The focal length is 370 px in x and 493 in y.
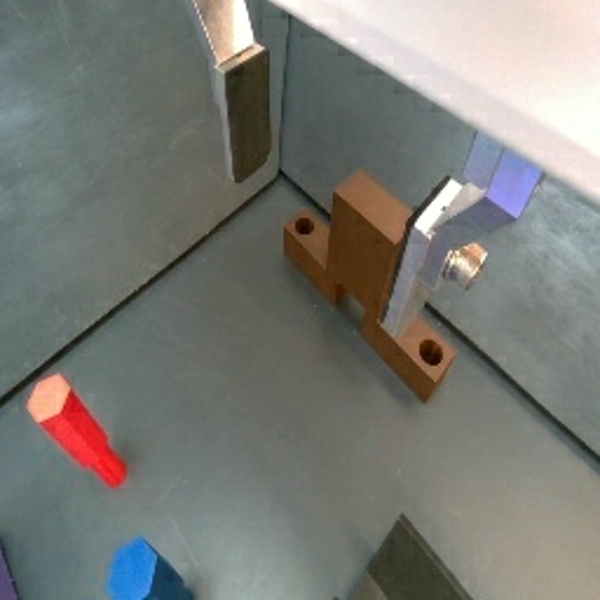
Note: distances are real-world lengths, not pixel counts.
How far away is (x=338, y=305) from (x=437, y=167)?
0.135m

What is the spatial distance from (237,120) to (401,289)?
87 mm

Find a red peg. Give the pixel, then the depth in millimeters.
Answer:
(76, 430), 215 millimeters

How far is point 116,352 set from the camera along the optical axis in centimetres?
33.3

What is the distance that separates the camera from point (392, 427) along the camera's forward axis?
301 millimetres

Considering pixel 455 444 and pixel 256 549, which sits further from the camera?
pixel 455 444

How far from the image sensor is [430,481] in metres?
0.281

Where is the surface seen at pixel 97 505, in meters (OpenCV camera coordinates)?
(-0.146, 0.114, 0.272)

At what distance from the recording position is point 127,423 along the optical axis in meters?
0.302

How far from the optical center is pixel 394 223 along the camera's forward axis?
26.7 cm

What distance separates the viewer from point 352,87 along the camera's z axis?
15.36 inches

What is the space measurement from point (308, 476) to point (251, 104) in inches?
8.25

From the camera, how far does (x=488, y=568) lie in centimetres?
25.4

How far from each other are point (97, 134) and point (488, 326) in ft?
1.233

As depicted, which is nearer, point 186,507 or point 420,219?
point 420,219

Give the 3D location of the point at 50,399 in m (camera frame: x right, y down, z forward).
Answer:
(-0.135, 0.041, 0.203)

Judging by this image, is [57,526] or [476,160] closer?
[476,160]

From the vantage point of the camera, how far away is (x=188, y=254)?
388 mm

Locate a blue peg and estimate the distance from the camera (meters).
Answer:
(146, 573), 0.164 meters
